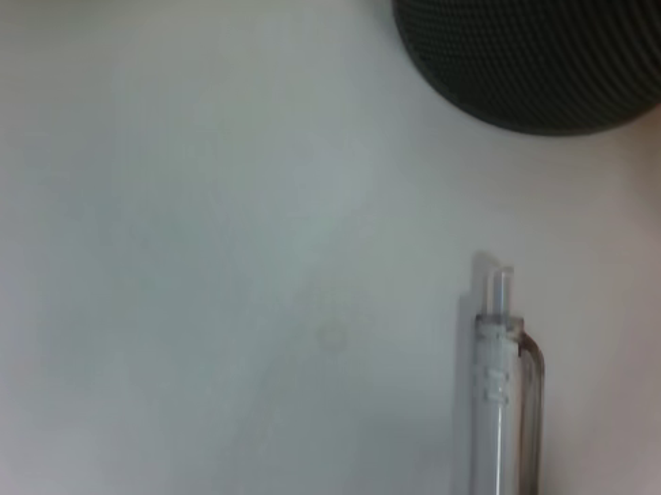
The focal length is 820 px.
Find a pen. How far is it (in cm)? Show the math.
Location: (507, 358)
Opposite edges: (472, 424), (540, 426)
Size in the image = sqrt((540 - 472)^2 + (426 - 424)^2) = 68 px
Real size ≈ 1.5 cm
Distance = focal length * real size / size in the image = 820 * 1.5 / 68 = 18.1 cm
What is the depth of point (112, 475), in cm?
19.5
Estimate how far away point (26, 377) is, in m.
0.199
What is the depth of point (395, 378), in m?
0.193
